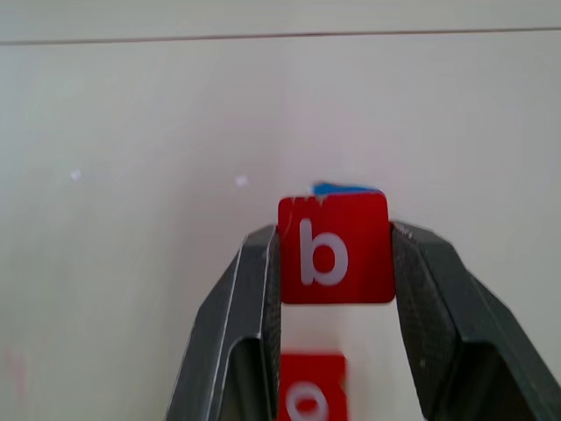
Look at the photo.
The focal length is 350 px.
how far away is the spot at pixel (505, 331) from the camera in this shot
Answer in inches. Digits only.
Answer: 2.3
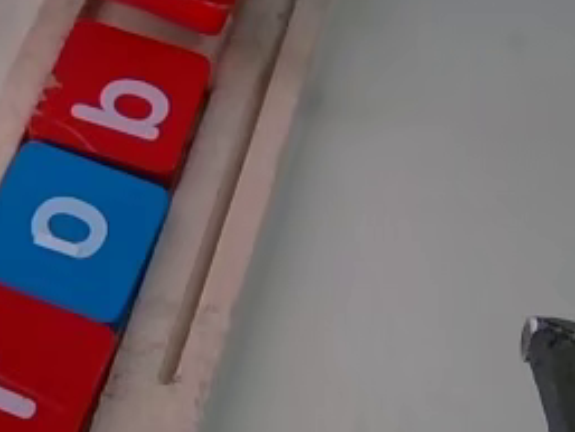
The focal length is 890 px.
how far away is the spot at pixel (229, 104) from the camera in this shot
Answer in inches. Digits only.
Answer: 7.6
